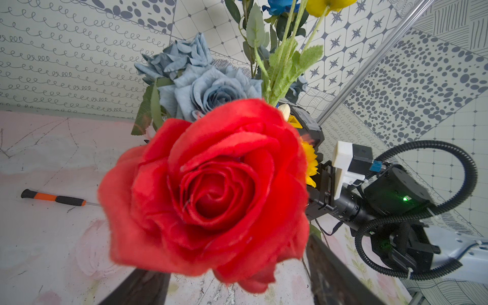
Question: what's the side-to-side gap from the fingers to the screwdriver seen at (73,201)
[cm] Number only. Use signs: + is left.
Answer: 33.4

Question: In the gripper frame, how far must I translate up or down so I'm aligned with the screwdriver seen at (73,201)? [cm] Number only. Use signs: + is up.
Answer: -15.6

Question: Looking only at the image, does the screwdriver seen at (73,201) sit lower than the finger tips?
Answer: no

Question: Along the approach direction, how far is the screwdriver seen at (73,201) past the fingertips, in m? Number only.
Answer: 0.198

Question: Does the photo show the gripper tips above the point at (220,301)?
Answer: yes

